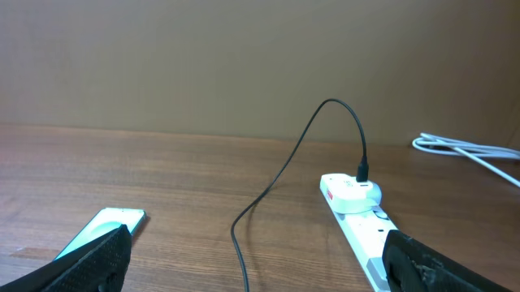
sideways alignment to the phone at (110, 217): left: 20.5 cm
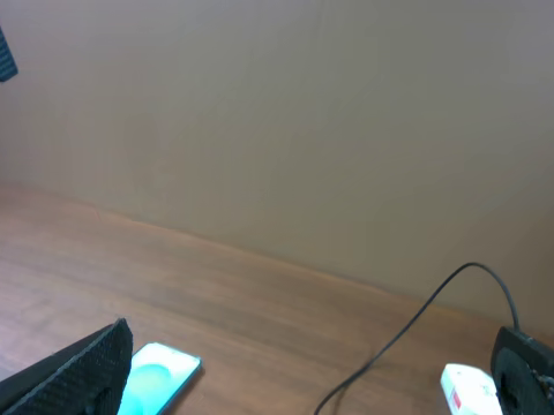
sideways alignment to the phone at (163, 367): left: 15.4 cm
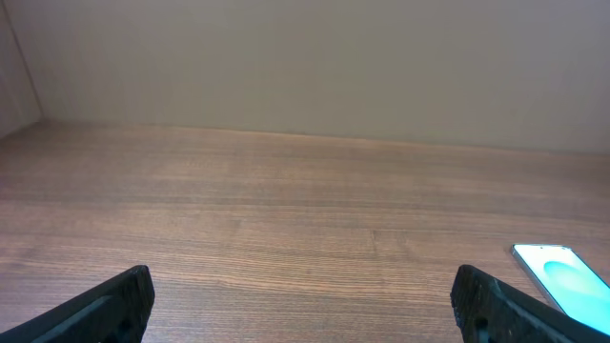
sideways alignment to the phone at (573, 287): right: 27.4 cm
